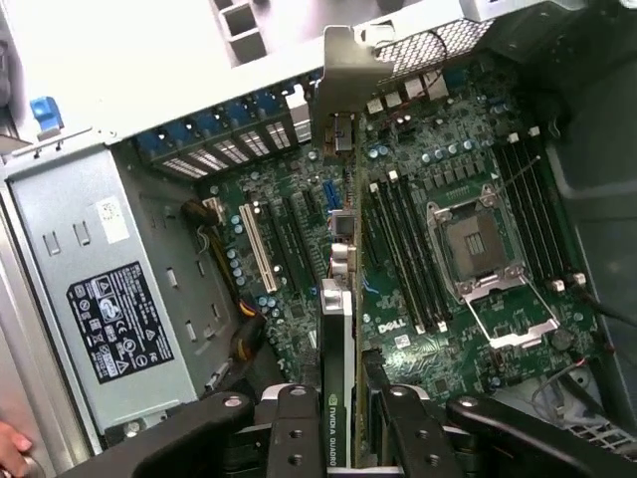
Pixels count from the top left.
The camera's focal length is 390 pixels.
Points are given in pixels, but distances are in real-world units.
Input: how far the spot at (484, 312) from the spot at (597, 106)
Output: Close to 198 millimeters.
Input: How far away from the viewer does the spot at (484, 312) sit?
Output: Close to 380 millimeters.
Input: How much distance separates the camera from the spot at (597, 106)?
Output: Somewhere near 294 millimeters.
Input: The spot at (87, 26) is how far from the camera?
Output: The spot at (87, 26) sits about 397 millimeters away.
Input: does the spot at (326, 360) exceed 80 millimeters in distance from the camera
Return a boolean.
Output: True
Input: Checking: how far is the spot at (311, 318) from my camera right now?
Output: 384 millimeters, roughly.
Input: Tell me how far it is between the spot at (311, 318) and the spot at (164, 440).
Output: I'd say 305 millimeters.
